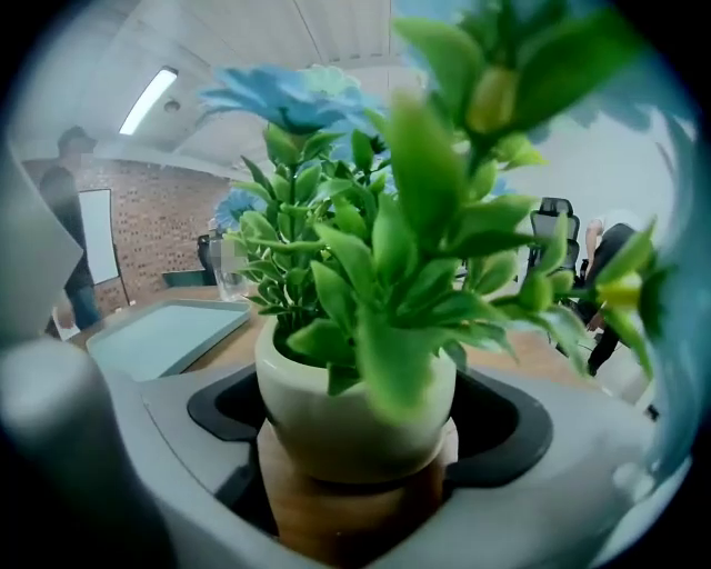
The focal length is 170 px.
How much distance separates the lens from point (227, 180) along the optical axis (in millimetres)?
2981

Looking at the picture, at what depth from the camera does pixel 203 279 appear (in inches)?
82.65

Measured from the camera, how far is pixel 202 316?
0.25m
